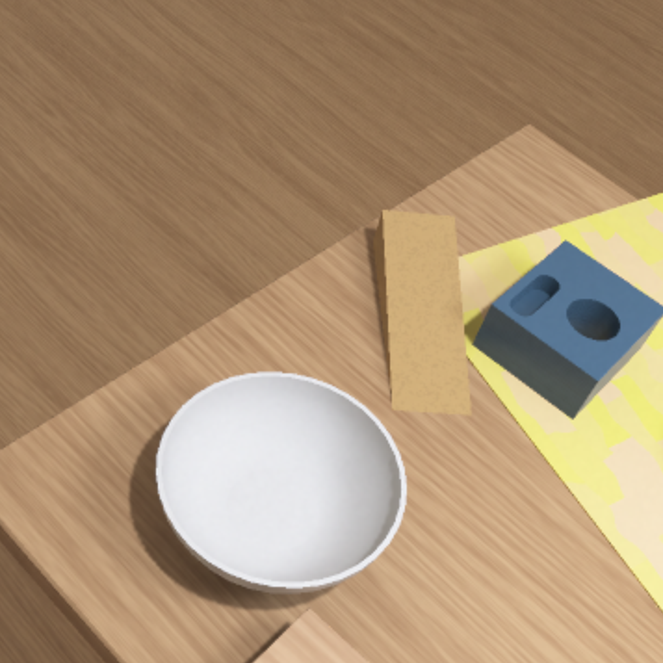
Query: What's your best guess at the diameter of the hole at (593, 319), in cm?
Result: 3.7 cm
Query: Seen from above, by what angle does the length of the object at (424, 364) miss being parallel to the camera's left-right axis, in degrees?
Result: 87°
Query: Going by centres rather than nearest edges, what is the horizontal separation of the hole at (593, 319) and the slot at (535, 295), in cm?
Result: 4.2 cm
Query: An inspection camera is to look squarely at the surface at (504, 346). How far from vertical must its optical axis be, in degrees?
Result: 90°
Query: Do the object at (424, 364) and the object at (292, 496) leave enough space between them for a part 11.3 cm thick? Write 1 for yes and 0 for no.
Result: 0
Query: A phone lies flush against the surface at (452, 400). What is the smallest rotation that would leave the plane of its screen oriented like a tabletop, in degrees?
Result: 12°
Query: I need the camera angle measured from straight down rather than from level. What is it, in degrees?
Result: 42°
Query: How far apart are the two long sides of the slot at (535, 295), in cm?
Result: 1.8 cm
